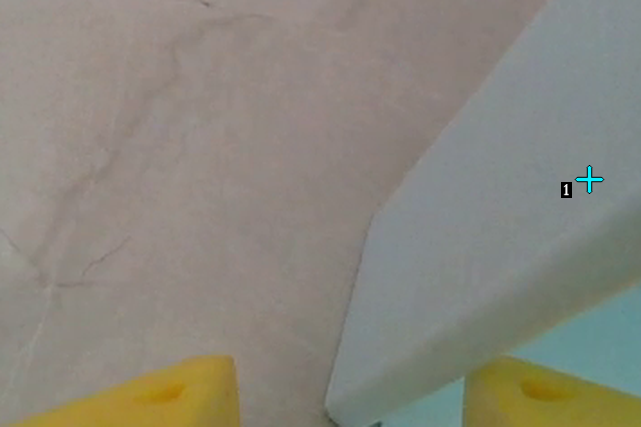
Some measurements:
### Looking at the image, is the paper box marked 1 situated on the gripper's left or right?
right

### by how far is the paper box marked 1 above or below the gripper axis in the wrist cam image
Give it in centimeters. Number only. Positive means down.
-3.8

